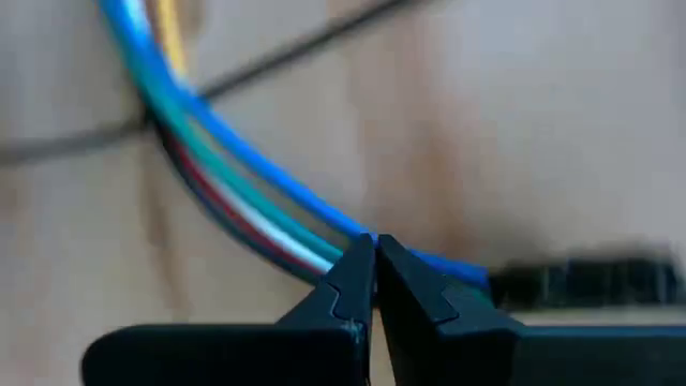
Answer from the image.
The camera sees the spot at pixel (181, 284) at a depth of 13.1 cm.
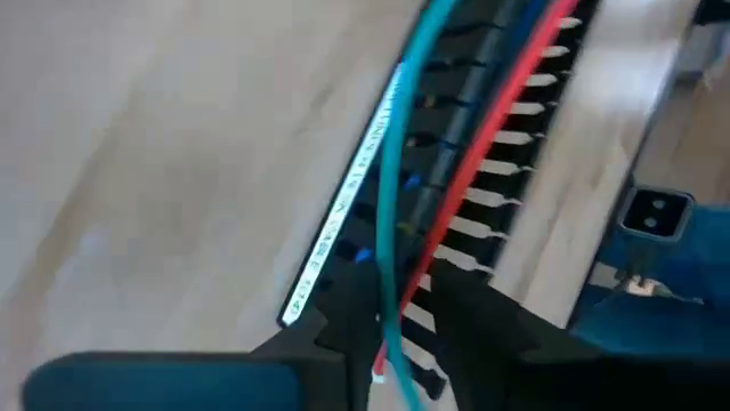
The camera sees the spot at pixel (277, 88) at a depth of 12.1 cm.
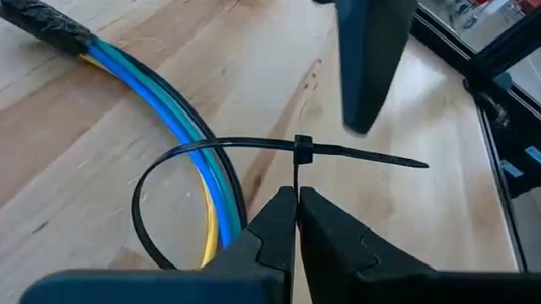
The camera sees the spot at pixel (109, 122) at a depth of 15.7 cm.
